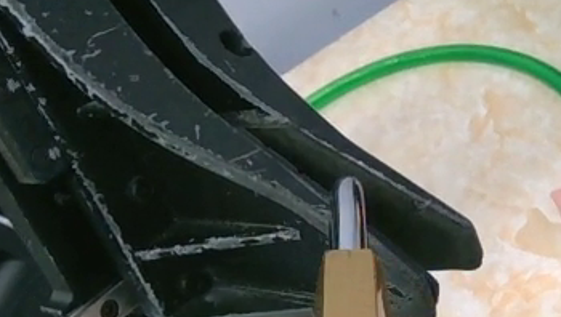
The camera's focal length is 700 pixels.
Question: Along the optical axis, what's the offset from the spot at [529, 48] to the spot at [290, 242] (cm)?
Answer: -34.3 centimetres

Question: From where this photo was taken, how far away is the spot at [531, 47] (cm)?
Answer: 50.7 centimetres

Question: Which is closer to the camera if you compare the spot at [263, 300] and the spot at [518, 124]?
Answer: The spot at [263, 300]

